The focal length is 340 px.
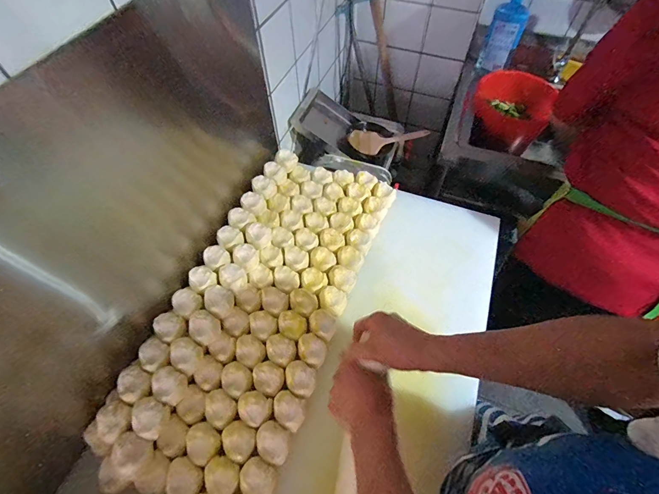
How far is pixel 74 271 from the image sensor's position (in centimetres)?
74.7

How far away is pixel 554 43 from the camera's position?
118.1cm

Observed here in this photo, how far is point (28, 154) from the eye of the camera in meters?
0.705

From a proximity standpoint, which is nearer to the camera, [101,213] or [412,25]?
[101,213]

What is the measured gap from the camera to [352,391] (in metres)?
0.472

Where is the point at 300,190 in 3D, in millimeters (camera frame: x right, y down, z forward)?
(-73, -143, 845)

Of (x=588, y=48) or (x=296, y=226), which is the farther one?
(x=588, y=48)

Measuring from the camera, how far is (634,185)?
61.1 centimetres

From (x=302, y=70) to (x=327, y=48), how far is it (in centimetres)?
30.9

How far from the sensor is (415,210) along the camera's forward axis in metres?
0.857

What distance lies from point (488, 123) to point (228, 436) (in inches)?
47.70

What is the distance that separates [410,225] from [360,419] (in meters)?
0.504

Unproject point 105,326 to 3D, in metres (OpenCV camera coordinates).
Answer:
(-0.460, 0.163, 0.709)

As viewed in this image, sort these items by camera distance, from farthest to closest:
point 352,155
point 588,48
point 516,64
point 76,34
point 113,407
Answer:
point 516,64 → point 588,48 → point 352,155 → point 76,34 → point 113,407

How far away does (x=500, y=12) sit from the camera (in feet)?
3.543

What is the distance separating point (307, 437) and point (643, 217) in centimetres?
79.7

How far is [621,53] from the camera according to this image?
676 millimetres

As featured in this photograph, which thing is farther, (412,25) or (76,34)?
(412,25)

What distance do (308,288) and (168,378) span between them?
0.290 m

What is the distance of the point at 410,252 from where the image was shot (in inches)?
31.75

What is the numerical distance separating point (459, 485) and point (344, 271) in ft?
1.279

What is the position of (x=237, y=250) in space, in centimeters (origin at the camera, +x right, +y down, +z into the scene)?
(-18.9, 0.6, 70.3)

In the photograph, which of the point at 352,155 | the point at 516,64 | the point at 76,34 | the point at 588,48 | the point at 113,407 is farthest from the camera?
the point at 516,64
